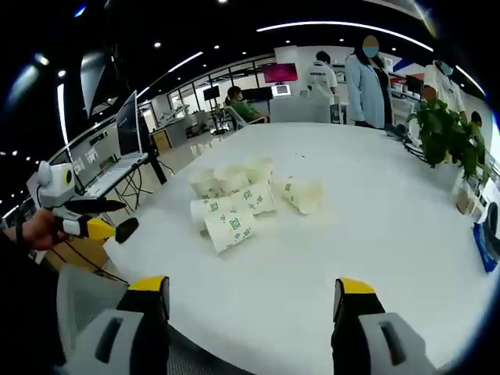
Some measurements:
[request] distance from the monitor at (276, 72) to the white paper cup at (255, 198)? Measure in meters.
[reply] 2.94
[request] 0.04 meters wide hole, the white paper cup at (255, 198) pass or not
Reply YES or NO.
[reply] NO.
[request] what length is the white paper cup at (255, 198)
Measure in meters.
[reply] 0.08
